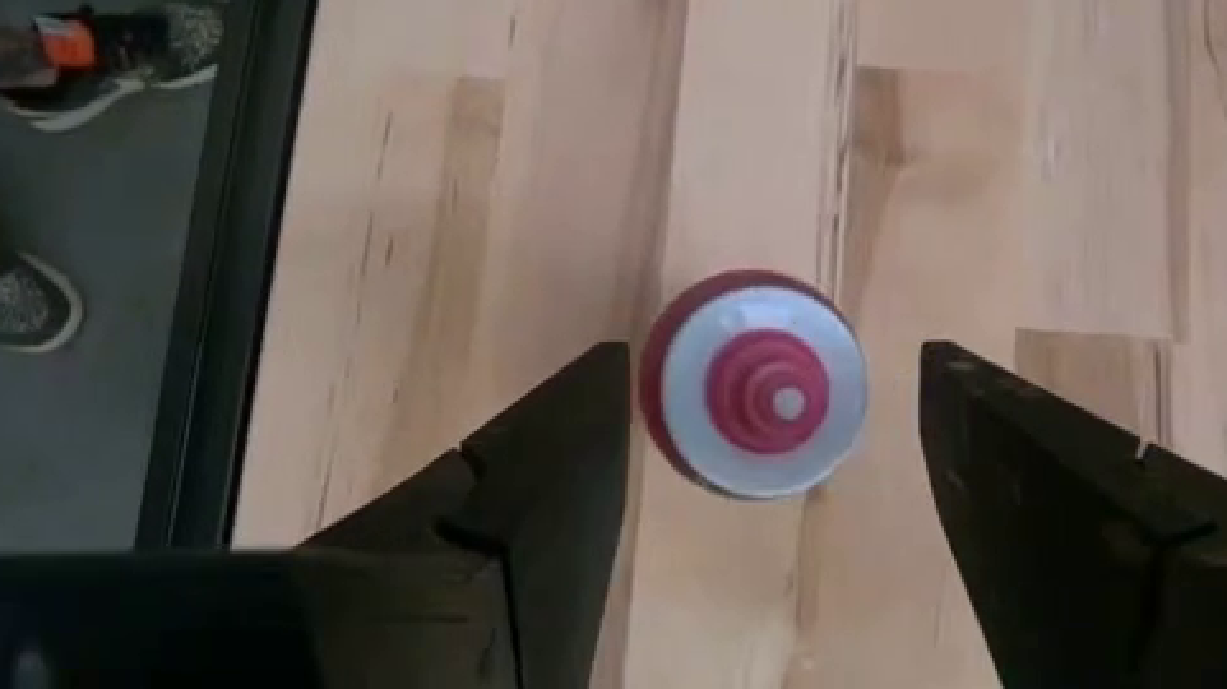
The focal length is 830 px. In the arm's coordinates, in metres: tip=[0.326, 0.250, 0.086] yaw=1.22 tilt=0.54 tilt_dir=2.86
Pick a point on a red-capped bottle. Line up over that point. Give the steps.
Red-capped bottle: at (753, 384)
Spot straight below the gripper: (782, 372)
Offset right in the image ≈ -0.005 m
Offset up in the image ≈ -0.002 m
Image right, in the arm's axes = (cos(yaw), sin(yaw)) = (cos(1.22), sin(1.22)) = (0.344, 0.939)
Image up, in the arm's axes = (-sin(yaw), cos(yaw)) = (-0.939, 0.344)
Move = offset right × image right + offset up × image up = -0.005 × (0.344, 0.939) + (-0.002) × (-0.939, 0.344) = (0.000, -0.005) m
Goal = tip + move = (0.326, 0.250) + (0.000, -0.005) = (0.326, 0.245) m
Length of the move = √(0.000² + (-0.005)²) = 0.005 m
Lined up already (within 0.02 m)? 0.005 < 0.02, so yes
